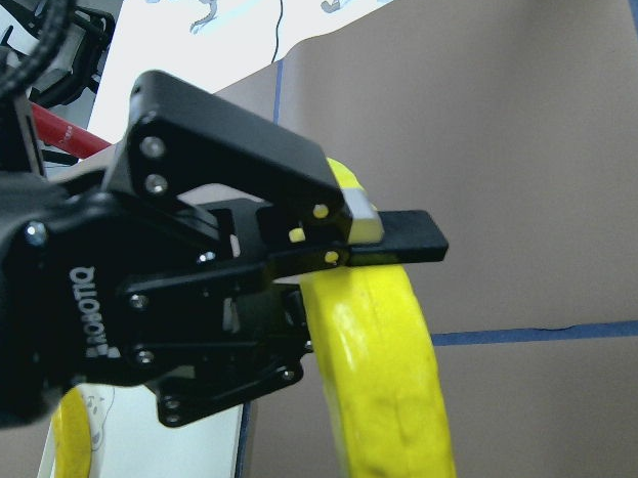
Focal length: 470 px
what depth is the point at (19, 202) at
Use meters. 0.135
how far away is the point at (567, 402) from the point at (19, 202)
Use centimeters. 33.9
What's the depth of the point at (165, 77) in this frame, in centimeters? 13.0
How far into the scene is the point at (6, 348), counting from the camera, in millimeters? 124
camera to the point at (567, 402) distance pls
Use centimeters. 32.2
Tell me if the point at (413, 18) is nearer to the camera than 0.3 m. No.
